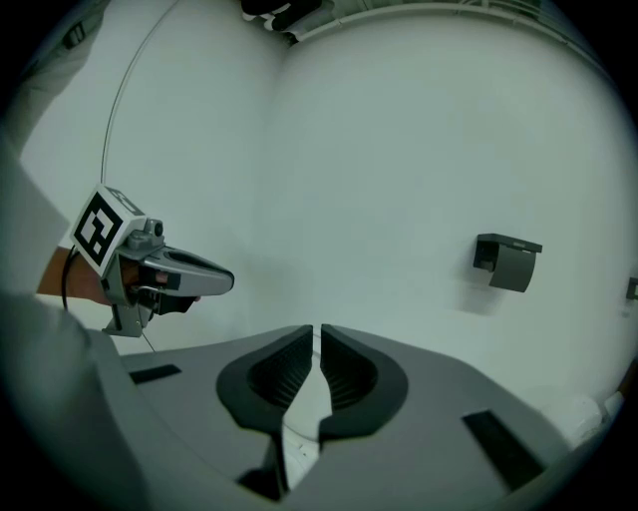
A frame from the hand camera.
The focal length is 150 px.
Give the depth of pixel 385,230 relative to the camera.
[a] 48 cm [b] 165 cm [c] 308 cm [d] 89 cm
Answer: [a]
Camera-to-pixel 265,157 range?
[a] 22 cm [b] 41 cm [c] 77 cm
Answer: [c]
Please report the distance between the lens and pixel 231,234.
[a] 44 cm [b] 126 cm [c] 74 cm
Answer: [c]
